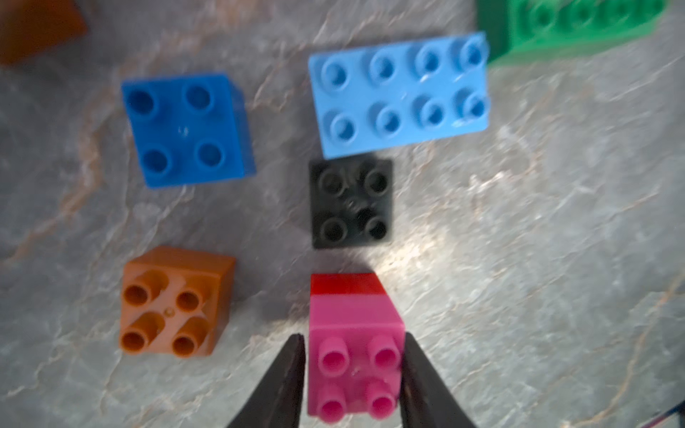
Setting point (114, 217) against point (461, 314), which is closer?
point (114, 217)

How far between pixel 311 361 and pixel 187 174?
72 millimetres

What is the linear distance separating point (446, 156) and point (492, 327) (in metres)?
0.094

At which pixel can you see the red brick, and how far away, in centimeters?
(344, 285), 10.5 centimeters

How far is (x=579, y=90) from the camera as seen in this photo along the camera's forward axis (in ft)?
0.384

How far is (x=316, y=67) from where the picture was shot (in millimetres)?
81

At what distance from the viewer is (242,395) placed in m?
0.119

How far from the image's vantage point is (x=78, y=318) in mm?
102

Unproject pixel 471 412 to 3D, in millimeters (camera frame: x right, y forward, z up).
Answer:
(75, 142, -112)

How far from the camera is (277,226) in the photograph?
10.8 centimetres

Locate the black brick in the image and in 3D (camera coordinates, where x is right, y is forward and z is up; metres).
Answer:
(352,204), at (0.003, 0.090, 0.002)

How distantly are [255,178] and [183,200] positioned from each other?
3.1 centimetres

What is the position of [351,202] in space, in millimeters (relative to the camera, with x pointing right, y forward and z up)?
(2, 90, 3)

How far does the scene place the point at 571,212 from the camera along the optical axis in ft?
0.419

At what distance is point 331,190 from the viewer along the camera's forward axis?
0.088 meters

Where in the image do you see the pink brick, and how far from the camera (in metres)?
[355,356], 0.079 metres

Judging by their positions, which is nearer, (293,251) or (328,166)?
(328,166)

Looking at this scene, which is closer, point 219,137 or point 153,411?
point 219,137

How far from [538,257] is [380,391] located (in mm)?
111

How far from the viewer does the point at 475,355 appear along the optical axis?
0.135m
